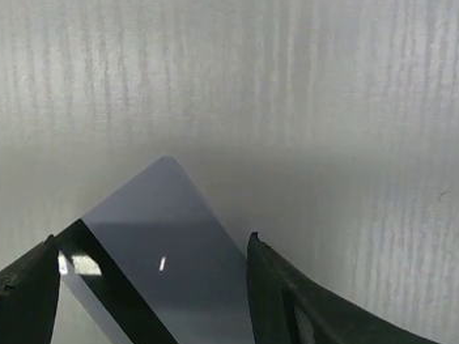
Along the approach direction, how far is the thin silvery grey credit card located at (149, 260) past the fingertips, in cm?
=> 0.6 centimeters.
